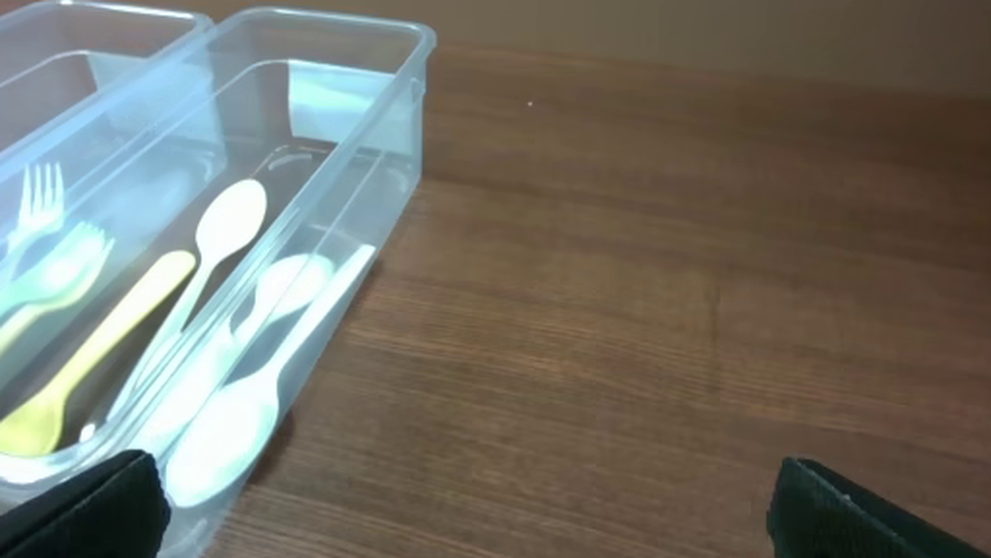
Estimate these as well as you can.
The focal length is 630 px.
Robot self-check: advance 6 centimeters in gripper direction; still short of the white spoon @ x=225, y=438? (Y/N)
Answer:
Y
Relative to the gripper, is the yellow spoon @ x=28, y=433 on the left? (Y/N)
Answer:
Y
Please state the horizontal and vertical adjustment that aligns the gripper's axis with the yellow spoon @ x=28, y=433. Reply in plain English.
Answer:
It's 18.6 centimeters left and 10.6 centimeters down.
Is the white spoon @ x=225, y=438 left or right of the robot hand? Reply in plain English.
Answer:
left
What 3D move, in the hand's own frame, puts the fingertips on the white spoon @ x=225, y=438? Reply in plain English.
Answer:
It's 10.2 centimeters left, 10.7 centimeters down and 13.3 centimeters forward.
